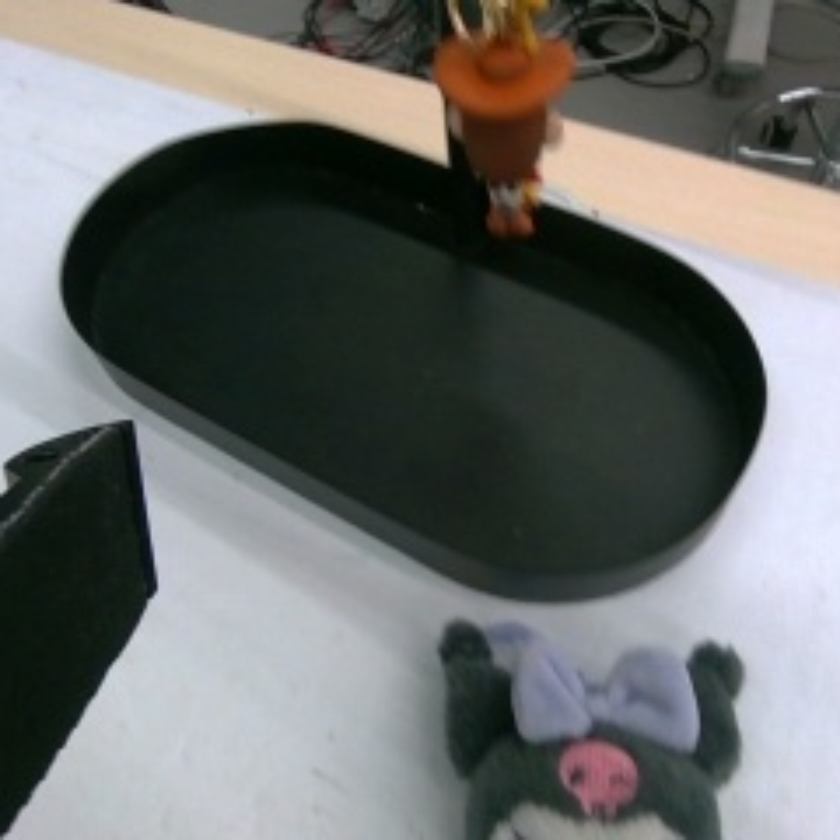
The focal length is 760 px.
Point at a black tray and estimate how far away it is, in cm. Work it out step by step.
Position in the image: (495, 393)
Endpoints: (108, 190), (721, 497)
Size in the image = sqrt((721 - 108)^2 + (497 - 190)^2) = 686 px
Physical size ≈ 29.7 cm
Distance = focal length * physical size / size in the image = 760 * 29.7 / 686 = 32.9 cm
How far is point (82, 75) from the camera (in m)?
0.449
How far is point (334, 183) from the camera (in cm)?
37.4
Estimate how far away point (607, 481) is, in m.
0.282
